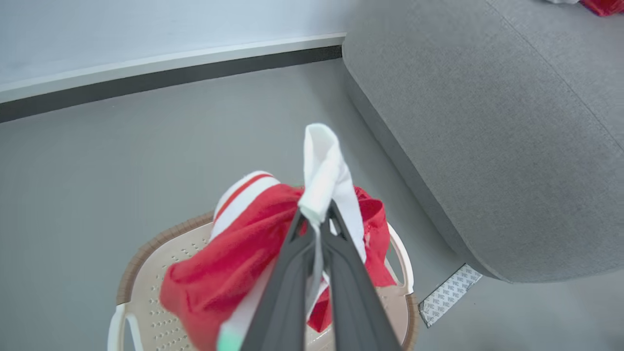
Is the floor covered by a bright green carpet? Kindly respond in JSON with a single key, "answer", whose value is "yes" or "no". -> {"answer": "no"}
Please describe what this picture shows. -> A dark gripper holds a white part of a bundle of red and white fabric over a beige perforated container with light handles, on a grey floor beside a grey upholstered piece of furniture.
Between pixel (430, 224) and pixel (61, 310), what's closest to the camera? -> pixel (61, 310)
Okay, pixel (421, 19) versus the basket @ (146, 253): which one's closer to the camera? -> basket @ (146, 253)
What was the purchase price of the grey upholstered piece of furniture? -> The photo does not show what the furniture cost, so its price cannot be determined.
